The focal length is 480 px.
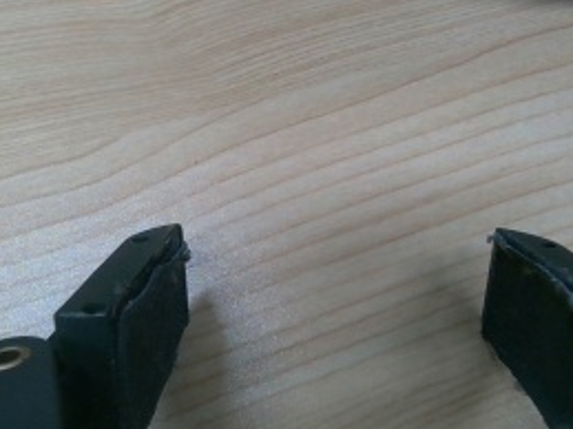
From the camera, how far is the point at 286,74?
0.148 m

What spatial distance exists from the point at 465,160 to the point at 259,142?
2.24 inches

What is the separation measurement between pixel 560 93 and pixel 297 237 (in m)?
0.094

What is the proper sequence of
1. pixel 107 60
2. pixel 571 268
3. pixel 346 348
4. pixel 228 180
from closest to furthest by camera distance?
pixel 571 268, pixel 346 348, pixel 228 180, pixel 107 60

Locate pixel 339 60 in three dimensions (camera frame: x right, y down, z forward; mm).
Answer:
(17, -48, 152)

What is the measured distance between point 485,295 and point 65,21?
153 mm

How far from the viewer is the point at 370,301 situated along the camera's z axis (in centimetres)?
11.0

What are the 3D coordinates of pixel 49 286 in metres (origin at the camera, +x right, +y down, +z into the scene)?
(-0.055, 0.017, 0.112)

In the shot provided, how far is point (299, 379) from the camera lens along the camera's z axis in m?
0.101

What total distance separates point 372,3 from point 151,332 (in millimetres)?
138

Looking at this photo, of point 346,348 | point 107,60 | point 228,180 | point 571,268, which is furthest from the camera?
point 107,60

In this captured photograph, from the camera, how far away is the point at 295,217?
0.122m

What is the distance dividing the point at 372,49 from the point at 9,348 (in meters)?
0.131

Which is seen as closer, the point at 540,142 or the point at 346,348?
the point at 346,348

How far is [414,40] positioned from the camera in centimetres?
15.7

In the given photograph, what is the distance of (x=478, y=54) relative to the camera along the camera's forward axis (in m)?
0.154

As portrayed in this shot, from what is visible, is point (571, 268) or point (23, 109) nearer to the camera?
point (571, 268)

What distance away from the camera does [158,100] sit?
0.142 meters

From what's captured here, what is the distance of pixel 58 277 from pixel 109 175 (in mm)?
30

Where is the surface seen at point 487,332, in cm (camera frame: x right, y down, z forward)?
(4.5, 2.6, 10.5)

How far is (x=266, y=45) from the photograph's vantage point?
0.155 m

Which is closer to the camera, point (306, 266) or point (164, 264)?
point (164, 264)

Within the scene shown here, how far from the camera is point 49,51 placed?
15.3 centimetres
